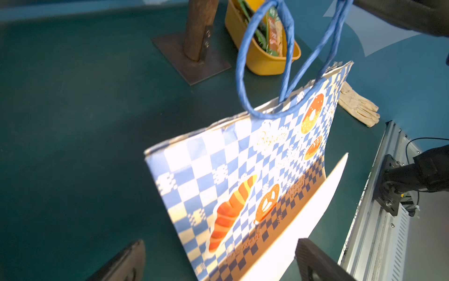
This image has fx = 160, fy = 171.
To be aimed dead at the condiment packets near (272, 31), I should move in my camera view up.
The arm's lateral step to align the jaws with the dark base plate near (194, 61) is 6.3 cm to the left.
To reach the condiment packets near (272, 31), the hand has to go right.
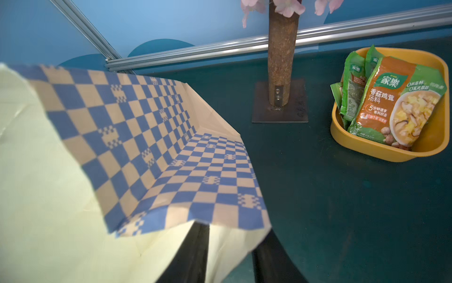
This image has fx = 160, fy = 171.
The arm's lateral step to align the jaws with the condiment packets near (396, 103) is 31.1 cm to the right.
